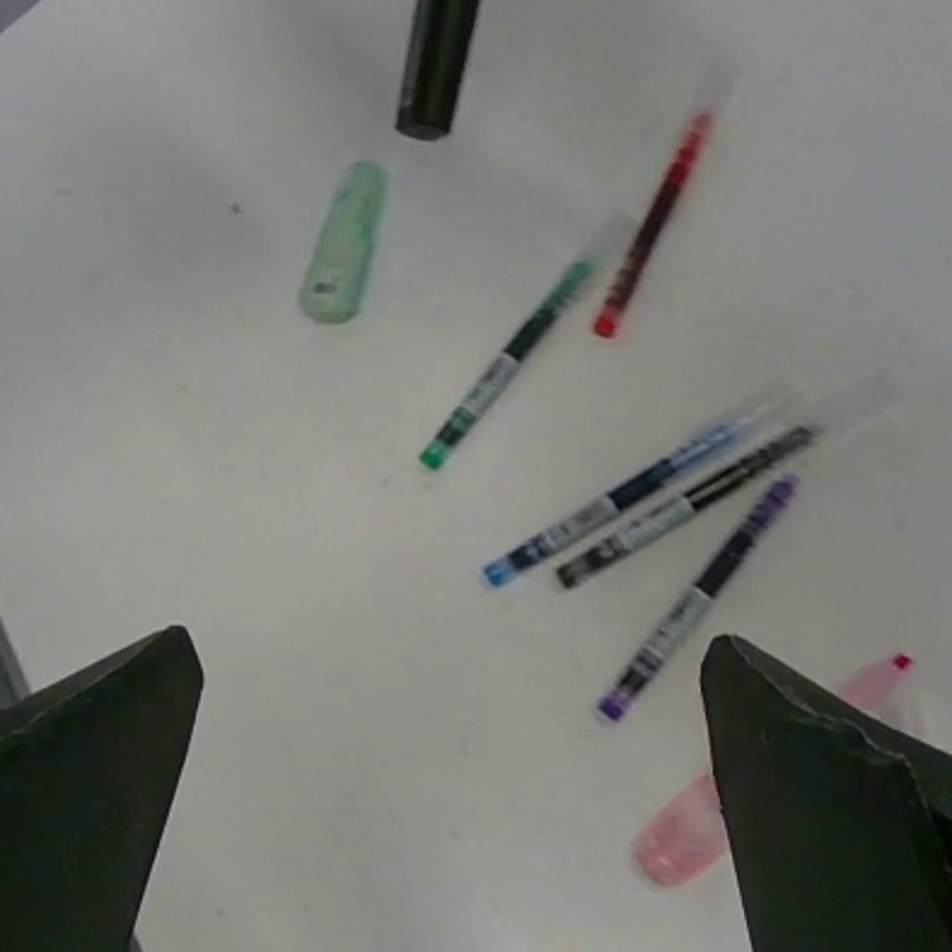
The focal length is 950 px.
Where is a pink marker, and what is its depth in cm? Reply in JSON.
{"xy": [685, 839], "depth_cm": 33.0}
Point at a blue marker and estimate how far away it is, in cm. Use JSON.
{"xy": [726, 433], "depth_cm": 37.1}
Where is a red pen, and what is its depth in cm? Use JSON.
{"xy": [716, 88], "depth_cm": 42.8}
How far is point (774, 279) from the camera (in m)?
0.391
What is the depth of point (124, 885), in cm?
12.2
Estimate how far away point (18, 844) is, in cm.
9.5
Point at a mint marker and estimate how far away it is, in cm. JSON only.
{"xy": [610, 240], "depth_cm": 41.9}
